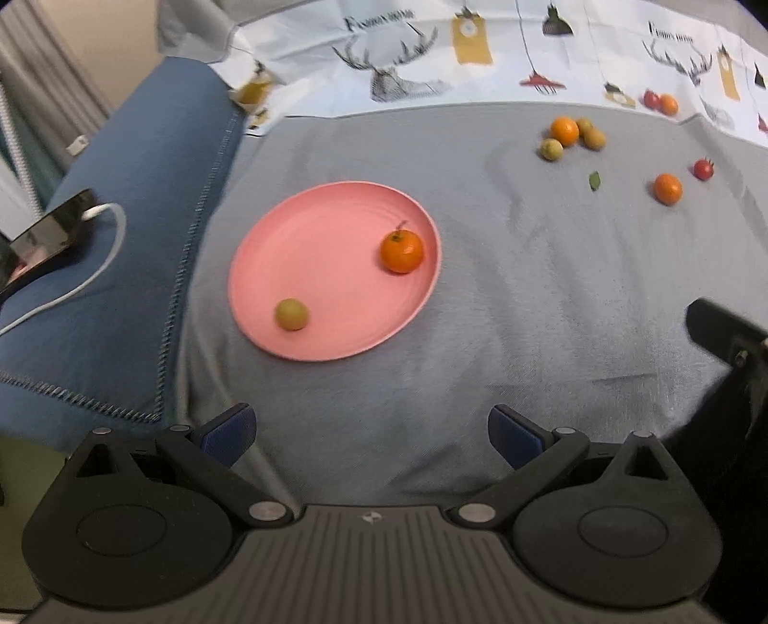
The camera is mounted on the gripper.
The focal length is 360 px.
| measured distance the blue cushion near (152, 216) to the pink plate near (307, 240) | 17 cm |
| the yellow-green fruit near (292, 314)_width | 3 cm |
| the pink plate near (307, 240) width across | 20 cm |
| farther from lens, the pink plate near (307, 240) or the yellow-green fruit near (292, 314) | the pink plate |
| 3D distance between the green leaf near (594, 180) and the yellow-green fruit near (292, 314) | 37 cm |
